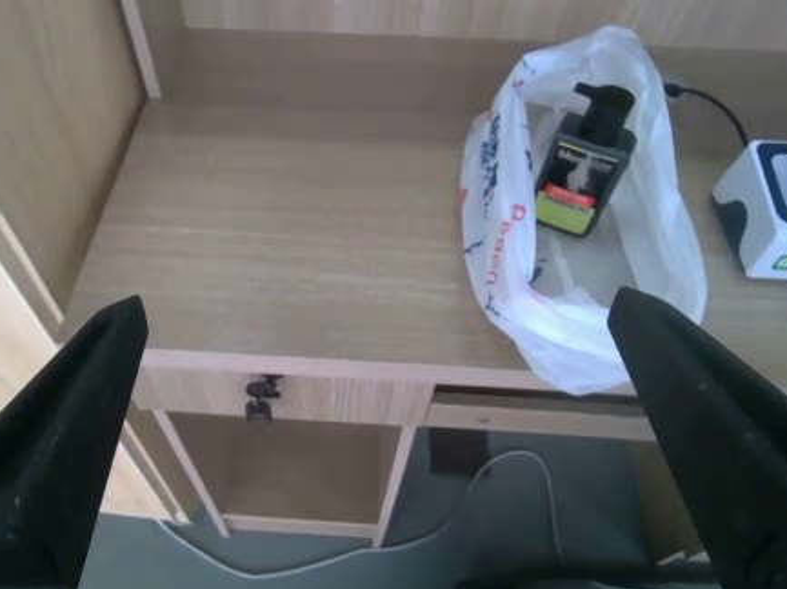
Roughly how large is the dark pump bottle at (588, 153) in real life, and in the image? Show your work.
Actual span ≈ 12.8 cm
Opposite edges: (557, 228), (617, 87)
Span in pixels = sqrt((617 - 557)^2 + (228 - 87)^2) = 153 px
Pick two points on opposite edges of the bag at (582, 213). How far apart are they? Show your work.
Actual span ≈ 16.9 cm
Opposite edges: (464, 240), (679, 191)
Span in pixels = sqrt((679 - 464)^2 + (240 - 191)^2) = 221 px
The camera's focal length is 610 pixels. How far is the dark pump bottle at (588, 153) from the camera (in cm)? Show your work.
Depth = focal length * actual span / span in pixels = 610 * 12.8 / 153 = 51.0 cm
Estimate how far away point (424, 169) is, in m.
0.607
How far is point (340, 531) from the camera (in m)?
1.072
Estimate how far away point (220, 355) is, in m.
0.484
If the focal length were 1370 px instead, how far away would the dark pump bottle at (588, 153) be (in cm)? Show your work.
Depth = focal length * actual span / span in pixels = 1370 * 12.8 / 153 = 114.6 cm
